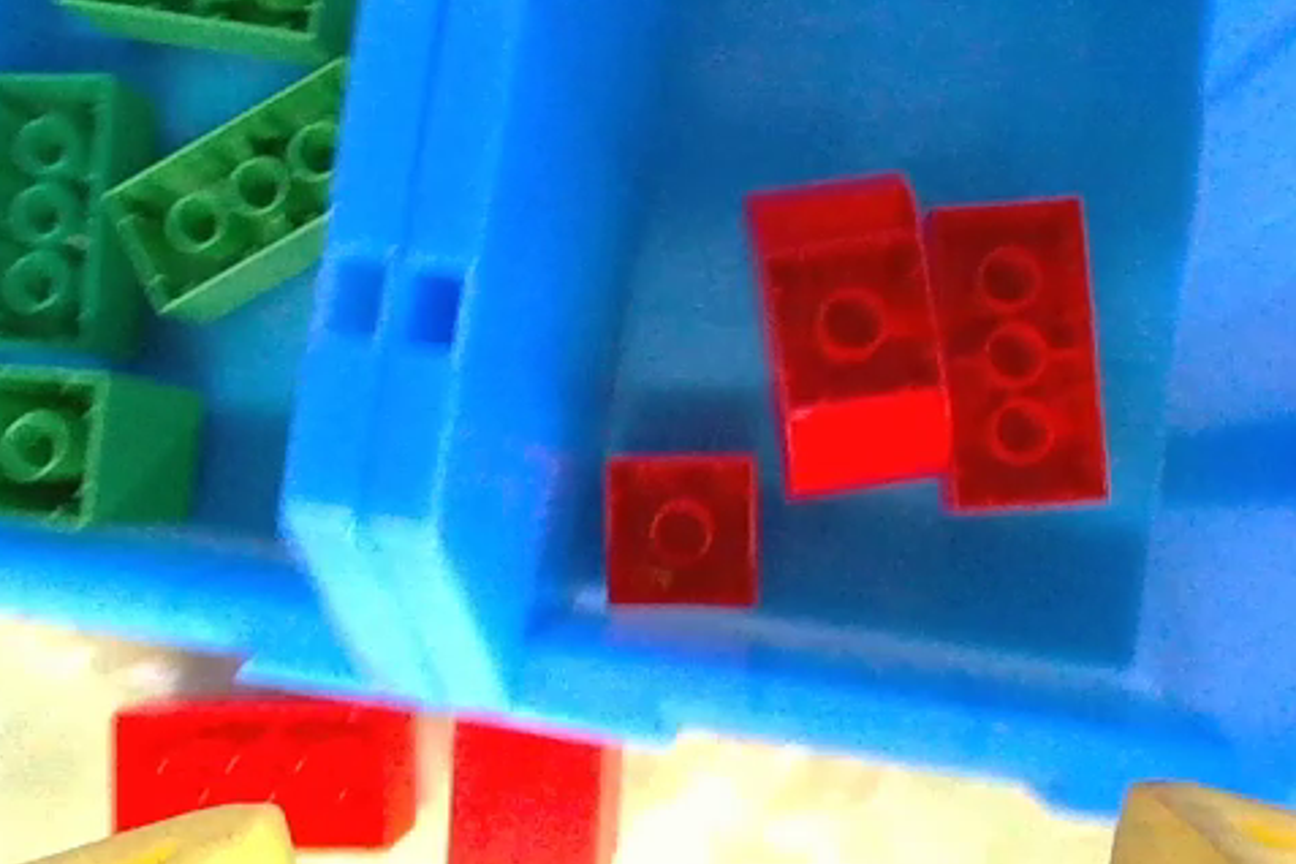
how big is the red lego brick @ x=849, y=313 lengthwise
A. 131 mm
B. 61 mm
B

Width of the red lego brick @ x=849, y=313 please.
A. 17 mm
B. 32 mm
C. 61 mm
B

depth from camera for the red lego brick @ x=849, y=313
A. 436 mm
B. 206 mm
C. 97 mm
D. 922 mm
B

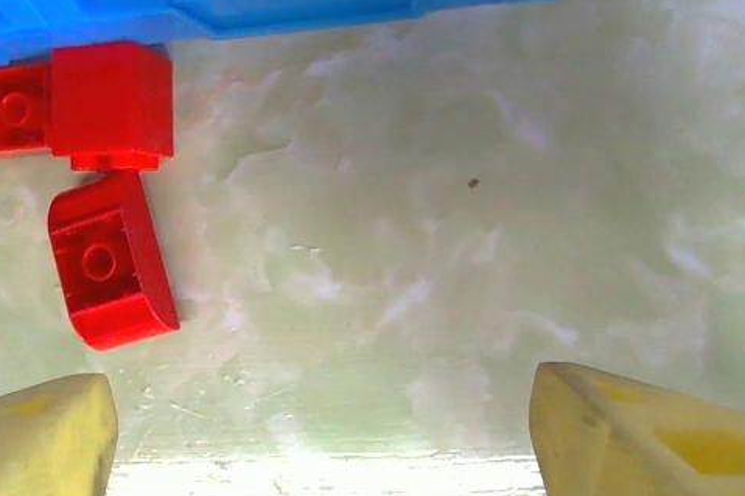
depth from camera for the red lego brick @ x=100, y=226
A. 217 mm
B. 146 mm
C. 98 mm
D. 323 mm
A

